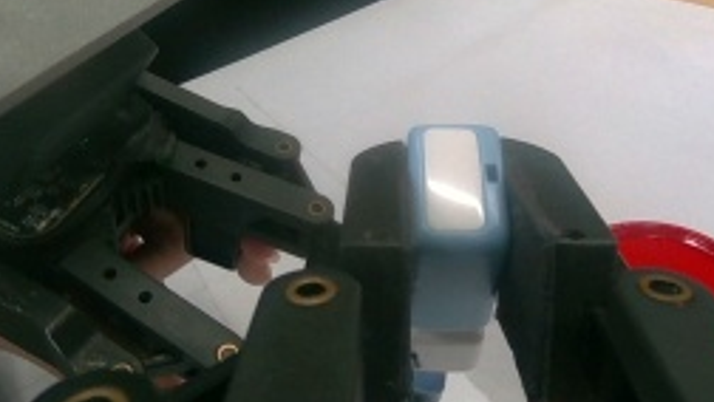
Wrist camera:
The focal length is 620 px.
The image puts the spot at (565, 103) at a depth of 14.4 inches.
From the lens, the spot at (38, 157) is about 5.0 inches away.
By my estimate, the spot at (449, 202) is 3.4 inches from the camera.
